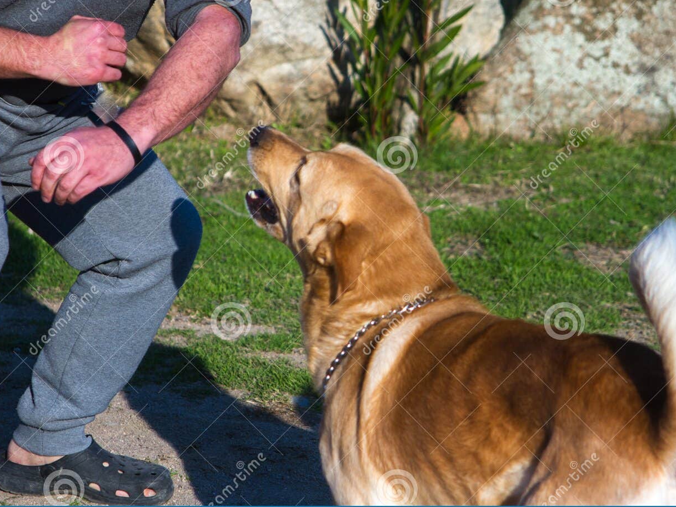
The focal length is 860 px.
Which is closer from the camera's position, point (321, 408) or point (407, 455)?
point (407, 455)

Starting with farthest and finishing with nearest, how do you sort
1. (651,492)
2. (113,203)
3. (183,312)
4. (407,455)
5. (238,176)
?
(238,176) > (183,312) > (113,203) > (407,455) > (651,492)

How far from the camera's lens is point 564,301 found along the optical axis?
576 centimetres

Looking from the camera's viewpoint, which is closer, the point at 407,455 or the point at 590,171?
the point at 407,455

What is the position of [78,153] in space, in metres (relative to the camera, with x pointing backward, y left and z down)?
(-2.45, 0.75, -0.29)

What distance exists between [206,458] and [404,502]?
1510 mm

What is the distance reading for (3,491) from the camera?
3.44 m

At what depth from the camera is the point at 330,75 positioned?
872 centimetres

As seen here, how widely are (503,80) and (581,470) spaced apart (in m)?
6.99

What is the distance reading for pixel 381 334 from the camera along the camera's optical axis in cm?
291

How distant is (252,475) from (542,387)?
5.96 ft

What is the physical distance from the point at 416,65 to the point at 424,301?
5809 mm

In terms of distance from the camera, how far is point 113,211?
3.27 meters

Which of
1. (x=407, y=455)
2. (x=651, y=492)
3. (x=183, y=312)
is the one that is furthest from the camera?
(x=183, y=312)

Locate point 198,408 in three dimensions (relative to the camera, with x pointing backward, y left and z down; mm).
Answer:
(-4429, 725, 806)

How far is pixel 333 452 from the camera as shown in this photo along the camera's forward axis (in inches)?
111

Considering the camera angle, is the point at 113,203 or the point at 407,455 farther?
the point at 113,203

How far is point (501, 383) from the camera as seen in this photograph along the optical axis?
2466 mm

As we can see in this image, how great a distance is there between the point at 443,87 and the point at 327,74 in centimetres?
119

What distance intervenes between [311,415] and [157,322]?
130 cm

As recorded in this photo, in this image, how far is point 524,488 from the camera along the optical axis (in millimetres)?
2353

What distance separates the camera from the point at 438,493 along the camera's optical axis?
257 cm

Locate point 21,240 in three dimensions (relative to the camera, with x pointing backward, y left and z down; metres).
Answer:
(-6.28, 2.34, -0.09)
